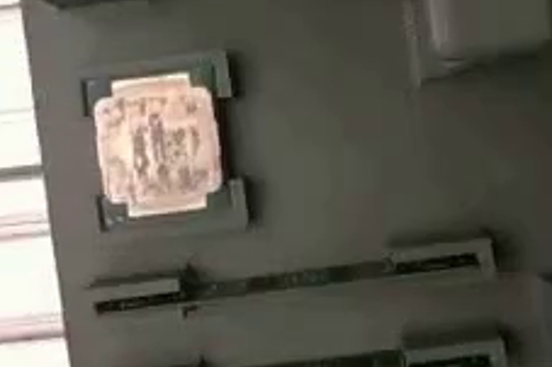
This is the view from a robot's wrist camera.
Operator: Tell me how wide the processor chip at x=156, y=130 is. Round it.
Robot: Roughly 4 cm.
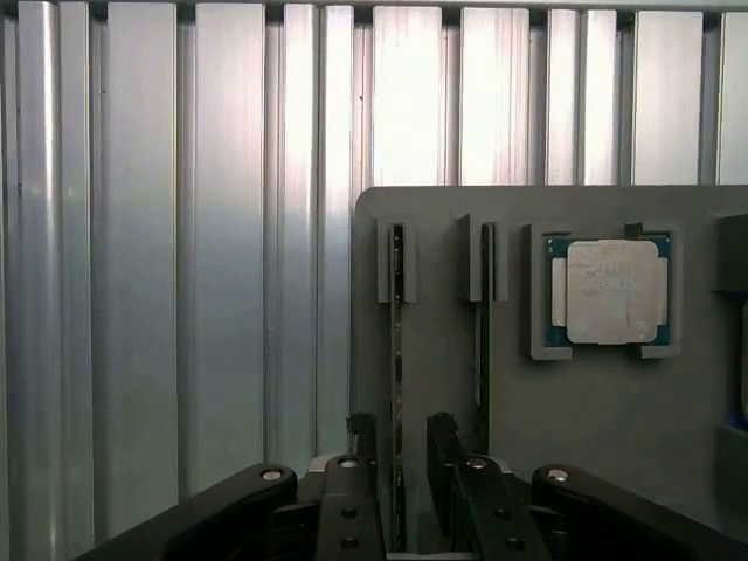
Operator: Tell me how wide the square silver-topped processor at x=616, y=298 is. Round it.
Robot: Roughly 4 cm.
